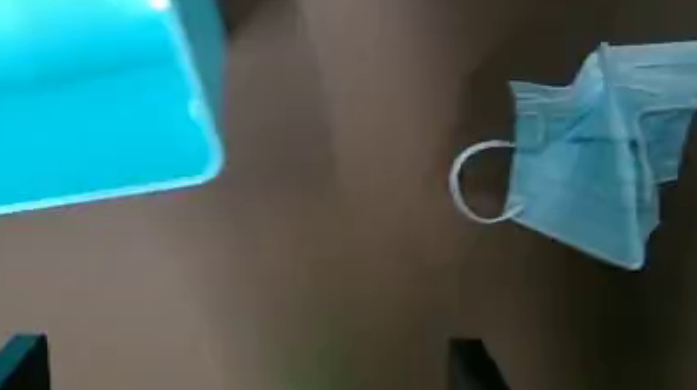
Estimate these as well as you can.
<question>From the jaws, how far left or right is the used mask seen at x=598, y=144, in m?</question>
<answer>Right 0.167 m.</answer>
<question>Compute the distance along the gripper's forward axis from the finger tips to the used mask seen at x=598, y=144. Use m.</question>
<answer>0.206 m.</answer>
